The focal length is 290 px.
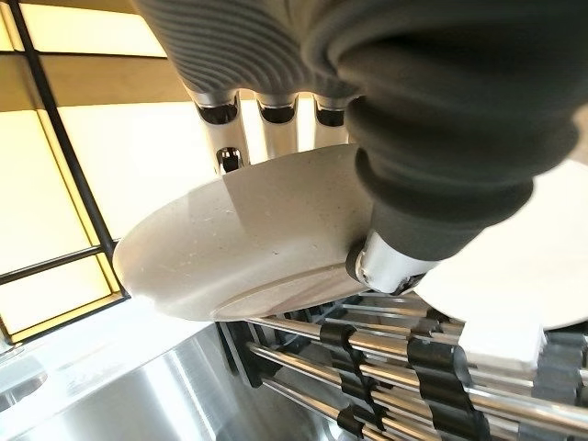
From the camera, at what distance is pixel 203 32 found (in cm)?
7.2

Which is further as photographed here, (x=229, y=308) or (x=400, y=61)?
(x=229, y=308)

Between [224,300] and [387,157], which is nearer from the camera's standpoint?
[387,157]

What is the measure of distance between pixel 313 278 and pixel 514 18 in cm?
11.2

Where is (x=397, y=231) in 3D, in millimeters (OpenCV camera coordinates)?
(27, -1, 81)

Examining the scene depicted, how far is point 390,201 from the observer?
0.068 meters

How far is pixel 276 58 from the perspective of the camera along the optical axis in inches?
3.20

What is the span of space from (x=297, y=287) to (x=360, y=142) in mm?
96

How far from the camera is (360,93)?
10.1 centimetres

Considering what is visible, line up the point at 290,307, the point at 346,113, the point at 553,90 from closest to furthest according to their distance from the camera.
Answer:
1. the point at 553,90
2. the point at 346,113
3. the point at 290,307

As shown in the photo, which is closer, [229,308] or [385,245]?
[385,245]

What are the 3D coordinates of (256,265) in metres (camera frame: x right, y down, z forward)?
(-0.019, 0.012, 0.125)

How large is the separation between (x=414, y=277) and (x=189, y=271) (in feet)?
0.318

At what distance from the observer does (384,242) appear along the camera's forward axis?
0.091m

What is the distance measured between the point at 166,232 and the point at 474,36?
125 mm

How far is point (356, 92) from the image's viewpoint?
112 mm

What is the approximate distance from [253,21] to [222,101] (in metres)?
0.049

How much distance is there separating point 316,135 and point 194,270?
0.296ft

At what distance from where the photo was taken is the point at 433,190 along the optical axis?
0.204 ft

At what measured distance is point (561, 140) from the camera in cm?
5.2

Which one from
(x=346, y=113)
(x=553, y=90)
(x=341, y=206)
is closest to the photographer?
(x=553, y=90)

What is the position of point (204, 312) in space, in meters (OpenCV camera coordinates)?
(-0.056, 0.044, 0.168)

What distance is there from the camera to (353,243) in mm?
118
